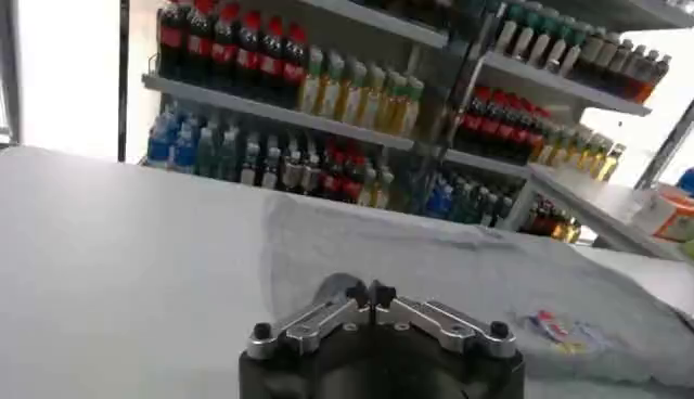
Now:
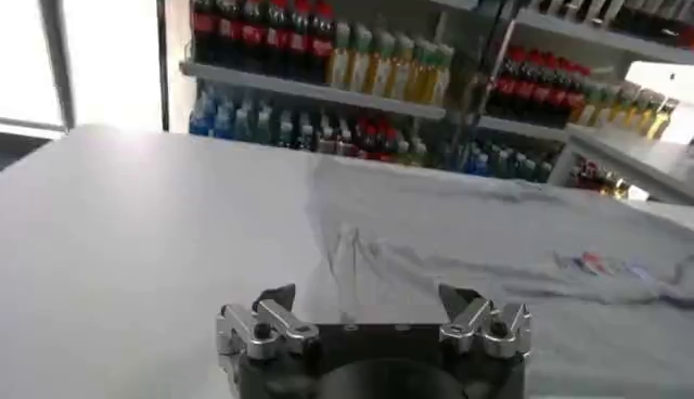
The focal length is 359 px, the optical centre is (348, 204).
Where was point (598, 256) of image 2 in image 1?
[553, 314]
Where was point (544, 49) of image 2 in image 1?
[508, 90]
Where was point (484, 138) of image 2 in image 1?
[449, 170]
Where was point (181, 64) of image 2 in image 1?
[144, 77]
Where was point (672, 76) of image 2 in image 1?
[620, 123]
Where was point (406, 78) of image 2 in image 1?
[376, 108]
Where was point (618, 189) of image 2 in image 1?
[572, 225]
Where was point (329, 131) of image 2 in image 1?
[296, 155]
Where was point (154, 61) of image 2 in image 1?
[114, 72]
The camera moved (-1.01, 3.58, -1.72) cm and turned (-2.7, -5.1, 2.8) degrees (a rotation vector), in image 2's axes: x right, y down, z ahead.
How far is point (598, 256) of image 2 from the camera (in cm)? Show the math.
In image 1: (553, 314)
Lens distortion: small
With the camera's turn undone = (553, 314) rotated by (2.7, 5.1, -2.8) degrees = (600, 290)
Shift in y = 290 - 256 = 34 px
Pixels from centre = 290 - 204 = 86 px
Depth = (focal length * move down - pixels from centre * move ahead) / shift = (359 * 3.58 - 86 * (-1.72)) / 34 = (1285.22 - (-147.92)) / 34 = 1433.14 / 34 = 42.2 cm
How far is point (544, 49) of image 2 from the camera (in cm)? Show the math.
In image 1: (508, 90)
Lens distortion: small
With the camera's turn undone = (508, 90) rotated by (2.7, 5.1, -2.8) degrees = (545, 56)
Shift in y = 56 - 49 = 7 px, too small to triangulate
Depth ≈ 154.8 cm
